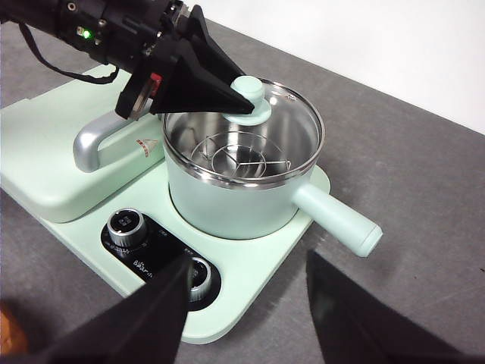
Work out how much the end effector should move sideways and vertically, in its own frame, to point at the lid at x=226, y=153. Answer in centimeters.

left by 2.5 and down by 3.5

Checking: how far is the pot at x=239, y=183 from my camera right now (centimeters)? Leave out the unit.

28.4

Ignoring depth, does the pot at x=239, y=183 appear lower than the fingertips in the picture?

No.

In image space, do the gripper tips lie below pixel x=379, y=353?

No.

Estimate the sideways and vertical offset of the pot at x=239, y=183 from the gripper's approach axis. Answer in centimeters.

left by 0.8 and down by 3.3

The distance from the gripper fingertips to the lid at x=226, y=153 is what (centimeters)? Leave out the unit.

25.8

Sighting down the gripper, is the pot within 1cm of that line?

No.

